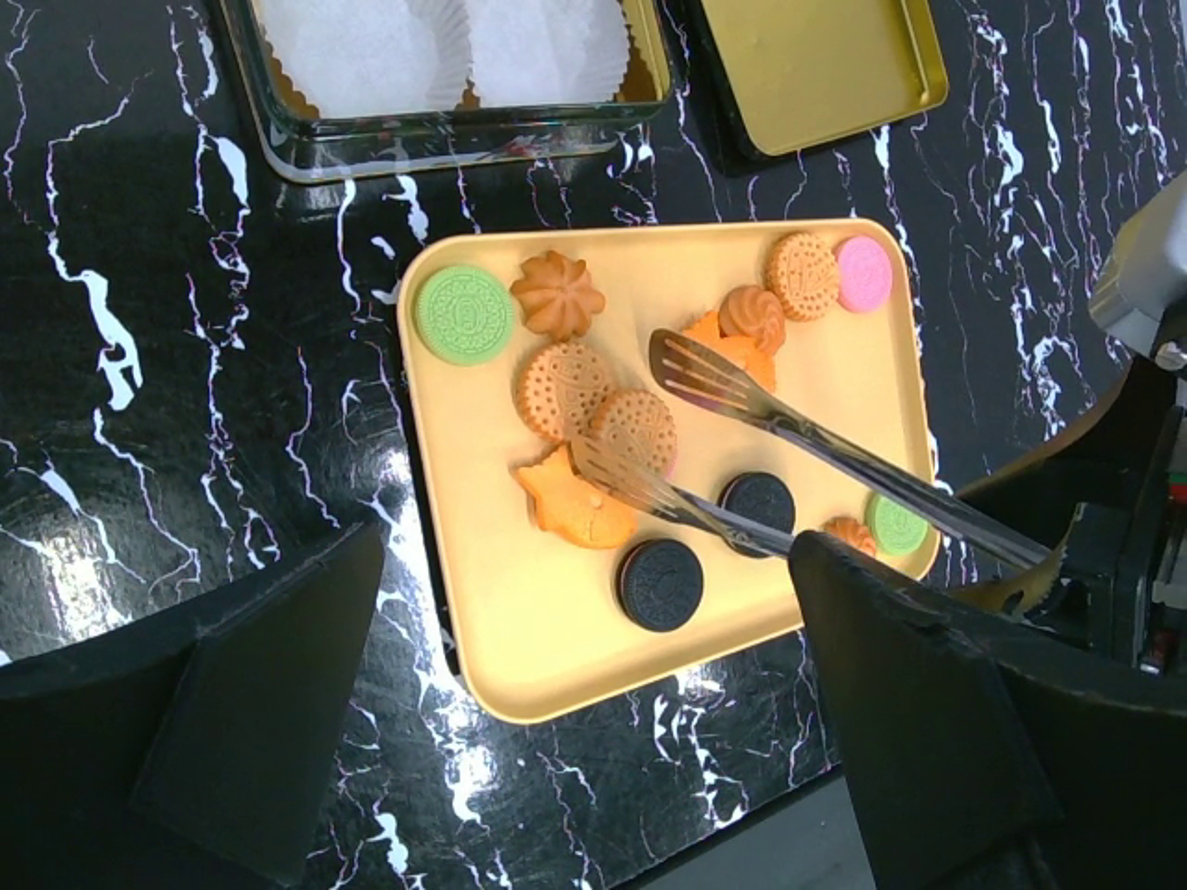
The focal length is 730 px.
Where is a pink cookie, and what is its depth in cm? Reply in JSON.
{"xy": [867, 273], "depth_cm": 42.7}
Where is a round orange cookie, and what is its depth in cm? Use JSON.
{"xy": [566, 381], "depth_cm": 33.9}
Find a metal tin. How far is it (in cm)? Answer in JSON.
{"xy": [306, 147], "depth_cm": 27.5}
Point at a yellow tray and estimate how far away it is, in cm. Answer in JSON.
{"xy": [549, 648], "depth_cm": 34.2}
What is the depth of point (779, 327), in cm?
39.2
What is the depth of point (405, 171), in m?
0.319
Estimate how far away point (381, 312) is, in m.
0.313
